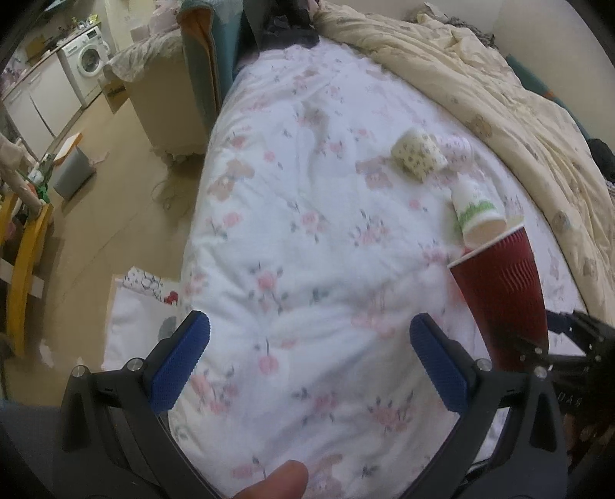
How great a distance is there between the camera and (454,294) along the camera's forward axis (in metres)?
0.255

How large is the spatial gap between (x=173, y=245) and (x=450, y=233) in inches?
31.56

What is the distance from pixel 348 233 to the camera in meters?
0.269

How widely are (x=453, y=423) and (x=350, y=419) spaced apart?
0.129m

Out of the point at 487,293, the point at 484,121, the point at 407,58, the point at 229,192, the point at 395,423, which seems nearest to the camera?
the point at 487,293

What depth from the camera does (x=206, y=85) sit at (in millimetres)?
344

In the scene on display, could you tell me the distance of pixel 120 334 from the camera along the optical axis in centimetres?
45.5

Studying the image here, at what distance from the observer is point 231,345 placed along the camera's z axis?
191 mm

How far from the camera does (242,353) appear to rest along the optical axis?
0.192m

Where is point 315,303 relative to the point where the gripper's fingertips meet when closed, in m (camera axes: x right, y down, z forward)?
(0.007, 0.022, 0.101)

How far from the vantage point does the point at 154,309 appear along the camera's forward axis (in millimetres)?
488

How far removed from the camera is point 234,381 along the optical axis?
0.564 feet

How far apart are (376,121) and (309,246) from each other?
0.286 meters

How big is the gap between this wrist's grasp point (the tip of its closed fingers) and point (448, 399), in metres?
0.088

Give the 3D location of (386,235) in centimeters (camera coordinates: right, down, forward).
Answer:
(9.4, -1.4, 27.6)

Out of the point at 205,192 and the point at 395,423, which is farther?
the point at 205,192

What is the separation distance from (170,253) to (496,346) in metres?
0.861

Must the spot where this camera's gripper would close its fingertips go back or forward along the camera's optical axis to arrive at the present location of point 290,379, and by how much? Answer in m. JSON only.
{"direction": "forward", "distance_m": 0.057}

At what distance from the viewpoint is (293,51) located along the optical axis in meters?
0.460

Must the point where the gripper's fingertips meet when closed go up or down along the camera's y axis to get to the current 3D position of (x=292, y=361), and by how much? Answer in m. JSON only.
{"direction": "down", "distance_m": 0.071}

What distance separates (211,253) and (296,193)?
12.3cm

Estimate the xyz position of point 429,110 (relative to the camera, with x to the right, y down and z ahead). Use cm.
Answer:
(27.8, -31.5, 43.0)

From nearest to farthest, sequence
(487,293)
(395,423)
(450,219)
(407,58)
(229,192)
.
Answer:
1. (487,293)
2. (395,423)
3. (229,192)
4. (450,219)
5. (407,58)

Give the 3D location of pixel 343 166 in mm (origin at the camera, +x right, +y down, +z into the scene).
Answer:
(48, -112, 314)

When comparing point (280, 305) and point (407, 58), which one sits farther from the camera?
point (407, 58)

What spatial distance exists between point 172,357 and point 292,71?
0.528 meters

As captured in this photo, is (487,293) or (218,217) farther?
(218,217)
